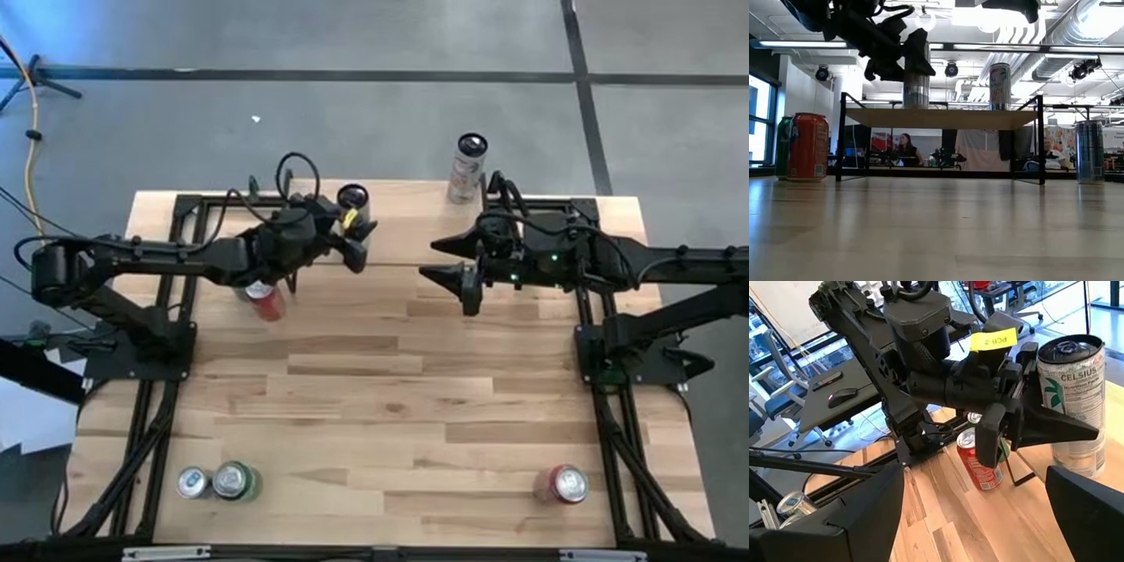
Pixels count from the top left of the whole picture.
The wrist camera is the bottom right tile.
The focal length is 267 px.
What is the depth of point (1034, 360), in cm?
30.6
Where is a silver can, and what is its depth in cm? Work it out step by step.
Pixel: (1072, 397)
Edge pixels: (1046, 405), (1104, 405)
Apparent span = 1104 - 1046 = 58 px
Actual span ≈ 5.4 cm
Depth = focal length × actual span / apparent span = 267 × 5.4 / 58 = 24.9 cm
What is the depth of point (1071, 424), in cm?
24.5
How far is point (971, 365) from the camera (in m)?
0.266
